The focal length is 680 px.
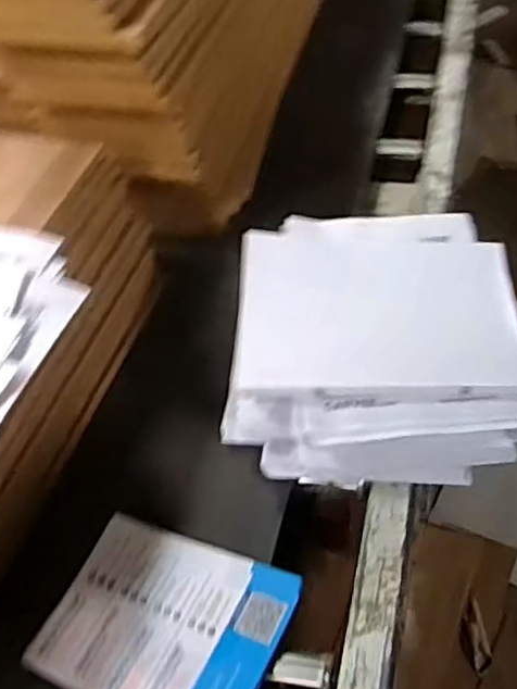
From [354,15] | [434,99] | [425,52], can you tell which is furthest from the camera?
[425,52]

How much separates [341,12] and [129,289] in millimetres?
858

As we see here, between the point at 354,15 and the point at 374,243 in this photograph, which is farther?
the point at 354,15

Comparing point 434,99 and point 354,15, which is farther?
point 354,15

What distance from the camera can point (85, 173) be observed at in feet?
2.605

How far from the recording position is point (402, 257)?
2.499 feet

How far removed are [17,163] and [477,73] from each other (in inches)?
82.42

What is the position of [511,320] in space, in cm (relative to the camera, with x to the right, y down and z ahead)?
(26.4, -2.5, 67.0)

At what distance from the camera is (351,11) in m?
1.389

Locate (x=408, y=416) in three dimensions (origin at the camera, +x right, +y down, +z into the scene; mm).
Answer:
(146, 69, 629)

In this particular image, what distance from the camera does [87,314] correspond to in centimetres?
83.3

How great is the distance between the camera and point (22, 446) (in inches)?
29.62

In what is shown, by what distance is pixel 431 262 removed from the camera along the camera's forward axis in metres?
0.750

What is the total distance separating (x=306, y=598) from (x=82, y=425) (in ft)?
1.156

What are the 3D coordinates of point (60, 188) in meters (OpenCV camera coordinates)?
(-0.203, -0.167, 0.786)

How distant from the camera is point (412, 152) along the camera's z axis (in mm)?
1119

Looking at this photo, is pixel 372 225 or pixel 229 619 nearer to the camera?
pixel 229 619

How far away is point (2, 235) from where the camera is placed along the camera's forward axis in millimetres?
742

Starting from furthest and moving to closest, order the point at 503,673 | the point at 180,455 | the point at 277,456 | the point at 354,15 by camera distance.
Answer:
1. the point at 354,15
2. the point at 503,673
3. the point at 180,455
4. the point at 277,456

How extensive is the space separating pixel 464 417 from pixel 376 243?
248mm

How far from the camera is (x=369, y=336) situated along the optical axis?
75.4 cm

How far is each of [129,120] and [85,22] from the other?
0.163m

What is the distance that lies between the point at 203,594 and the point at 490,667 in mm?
480
